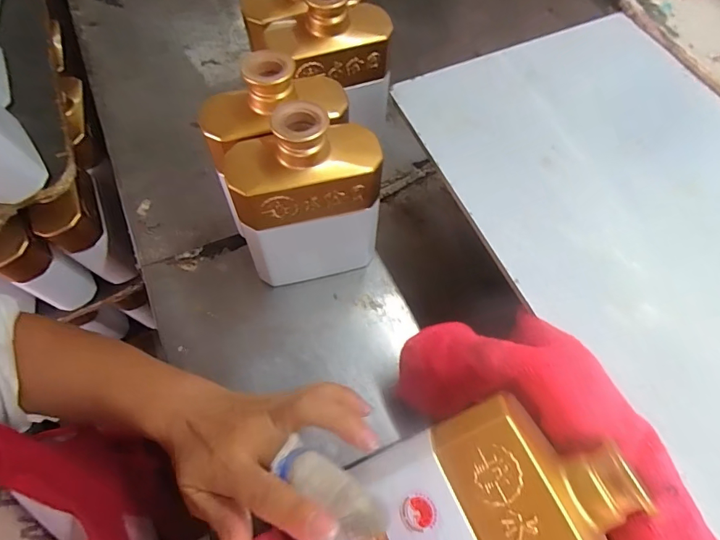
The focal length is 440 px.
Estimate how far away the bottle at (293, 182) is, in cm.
35.2
